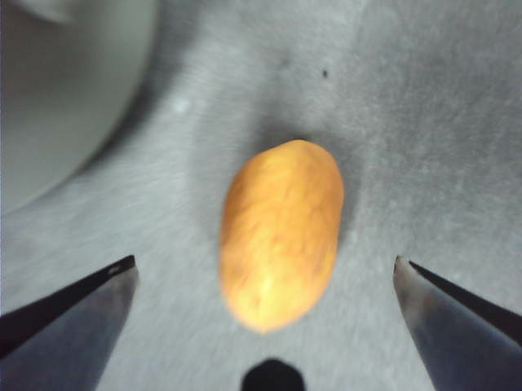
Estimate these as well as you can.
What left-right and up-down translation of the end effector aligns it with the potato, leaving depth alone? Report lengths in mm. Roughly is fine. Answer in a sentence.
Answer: Aligning the claw with the potato in the gripper's frame takes 6 mm right and 1 mm up.
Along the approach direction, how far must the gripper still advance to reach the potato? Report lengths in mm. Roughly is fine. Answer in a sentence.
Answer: Moving straight along its axis, the tool tip reaches the level of the potato after 24 mm.
